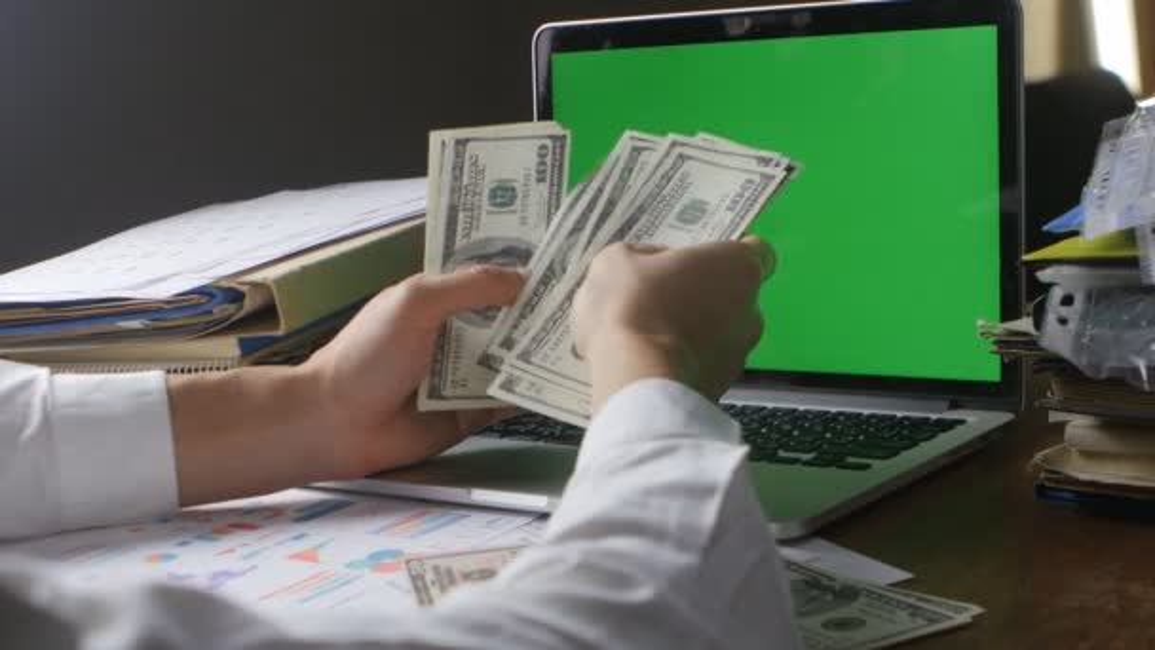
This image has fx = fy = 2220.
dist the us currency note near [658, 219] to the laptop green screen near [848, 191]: 7.1 in.
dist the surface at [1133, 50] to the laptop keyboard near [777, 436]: 14.4 in.
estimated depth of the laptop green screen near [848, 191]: 47.8 in.
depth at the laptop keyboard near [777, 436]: 44.6 in.
